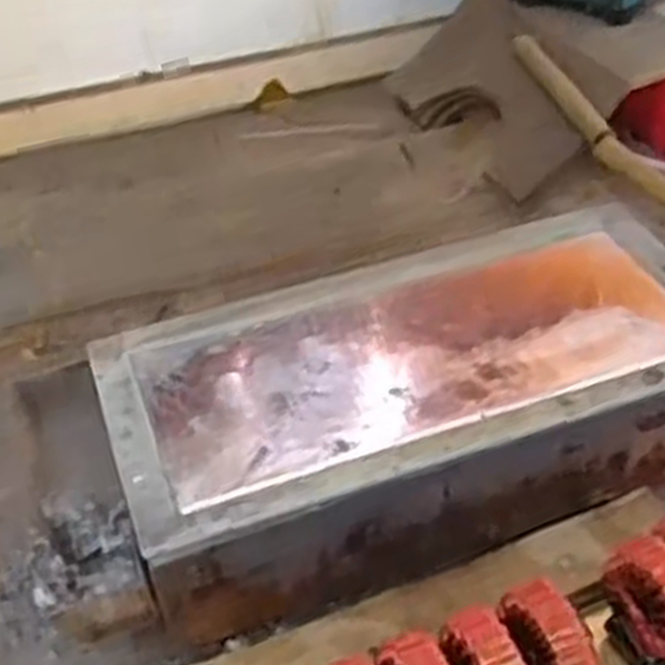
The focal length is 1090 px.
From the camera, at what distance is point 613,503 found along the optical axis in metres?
0.584

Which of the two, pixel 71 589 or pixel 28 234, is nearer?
pixel 71 589

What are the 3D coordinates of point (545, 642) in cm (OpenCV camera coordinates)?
(9.1, 13.1, 46.5)

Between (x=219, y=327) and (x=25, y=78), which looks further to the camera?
(x=25, y=78)

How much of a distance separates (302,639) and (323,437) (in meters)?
0.097

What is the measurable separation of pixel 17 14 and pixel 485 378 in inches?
23.52

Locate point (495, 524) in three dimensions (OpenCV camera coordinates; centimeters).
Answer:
(8.4, 9.8, 56.1)

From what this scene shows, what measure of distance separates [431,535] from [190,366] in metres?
0.155

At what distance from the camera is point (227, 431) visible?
21.40 inches

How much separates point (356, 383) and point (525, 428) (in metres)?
0.090

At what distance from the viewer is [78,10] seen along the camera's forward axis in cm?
95.9

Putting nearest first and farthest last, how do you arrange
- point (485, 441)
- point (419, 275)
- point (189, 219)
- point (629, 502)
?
point (485, 441), point (629, 502), point (419, 275), point (189, 219)

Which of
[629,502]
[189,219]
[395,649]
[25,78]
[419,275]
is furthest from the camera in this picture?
[25,78]

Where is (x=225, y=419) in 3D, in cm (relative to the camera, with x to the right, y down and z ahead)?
(-5.3, 4.3, 55.2)

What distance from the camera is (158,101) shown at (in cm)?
101.1

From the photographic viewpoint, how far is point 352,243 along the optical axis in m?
0.819

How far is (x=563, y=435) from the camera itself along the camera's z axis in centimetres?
53.7

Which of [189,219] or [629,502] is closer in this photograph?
[629,502]

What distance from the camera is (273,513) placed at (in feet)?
1.654

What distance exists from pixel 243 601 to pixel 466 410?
0.458 ft

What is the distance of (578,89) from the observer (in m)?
0.817

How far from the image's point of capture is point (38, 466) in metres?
0.567

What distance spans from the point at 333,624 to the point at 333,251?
33.7 centimetres
